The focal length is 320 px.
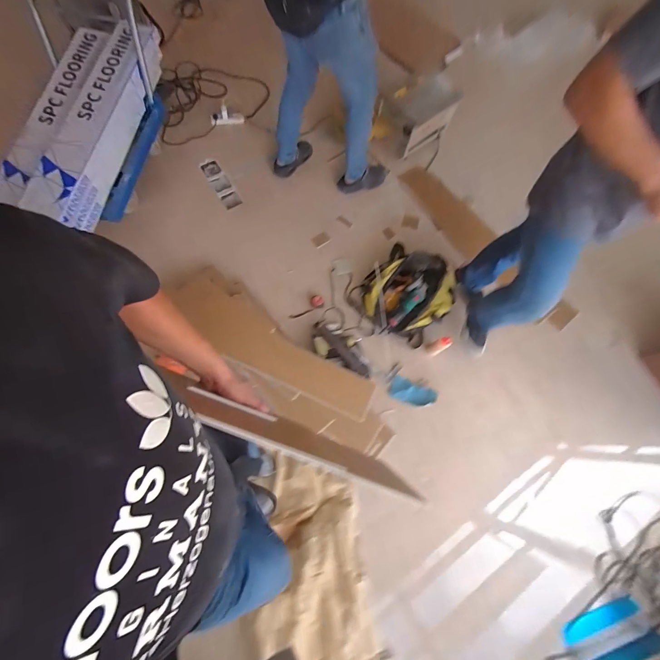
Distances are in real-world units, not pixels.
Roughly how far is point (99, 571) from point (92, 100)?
2130 millimetres

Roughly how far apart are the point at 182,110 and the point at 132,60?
16.84 inches

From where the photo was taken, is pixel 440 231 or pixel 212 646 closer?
pixel 212 646

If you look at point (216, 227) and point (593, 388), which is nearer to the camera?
point (593, 388)

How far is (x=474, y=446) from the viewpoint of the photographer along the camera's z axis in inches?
61.05

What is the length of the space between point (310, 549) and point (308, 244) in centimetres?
150.7

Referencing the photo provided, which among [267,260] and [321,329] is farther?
[267,260]

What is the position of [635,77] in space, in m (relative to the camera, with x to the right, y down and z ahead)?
(0.634, -0.524, 0.668)

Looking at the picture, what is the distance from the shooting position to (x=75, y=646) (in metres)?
0.201

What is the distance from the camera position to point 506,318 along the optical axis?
127.3cm

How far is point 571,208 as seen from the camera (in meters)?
0.937

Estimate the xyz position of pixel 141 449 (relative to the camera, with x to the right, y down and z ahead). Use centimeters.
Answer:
(-14.0, 8.9, 24.0)

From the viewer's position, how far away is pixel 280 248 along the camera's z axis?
6.139 ft

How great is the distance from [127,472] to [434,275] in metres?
1.631

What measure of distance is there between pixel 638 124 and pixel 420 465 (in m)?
1.381

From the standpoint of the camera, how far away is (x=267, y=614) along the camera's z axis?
1259 millimetres

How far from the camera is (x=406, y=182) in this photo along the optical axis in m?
2.031

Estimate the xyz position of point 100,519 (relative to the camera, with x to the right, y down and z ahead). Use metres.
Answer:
(-0.150, 0.124, 0.210)

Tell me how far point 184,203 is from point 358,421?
62.69 inches

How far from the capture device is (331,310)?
169.0 centimetres

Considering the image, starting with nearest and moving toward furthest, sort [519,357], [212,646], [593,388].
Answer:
[212,646] < [593,388] < [519,357]

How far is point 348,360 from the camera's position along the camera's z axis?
1.604 metres

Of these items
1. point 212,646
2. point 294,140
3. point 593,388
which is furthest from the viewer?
point 294,140
